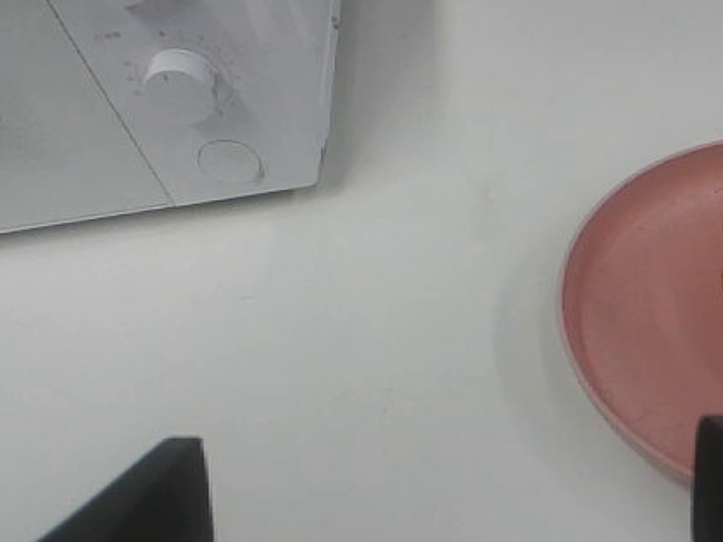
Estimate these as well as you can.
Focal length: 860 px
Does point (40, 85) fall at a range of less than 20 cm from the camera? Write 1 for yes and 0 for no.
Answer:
0
